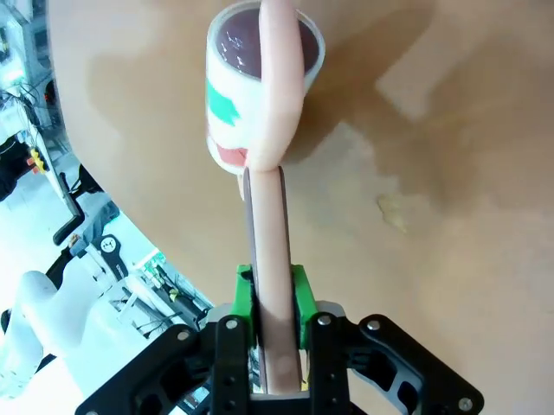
Looking through the camera, the point at <93, 367> is about 76 inches away.
The camera is separated from the point at <283, 399> by 3 inches.
The camera sees the point at <391, 347> at a depth of 4 inches.
The point at <146, 122> is at a depth of 13 inches.
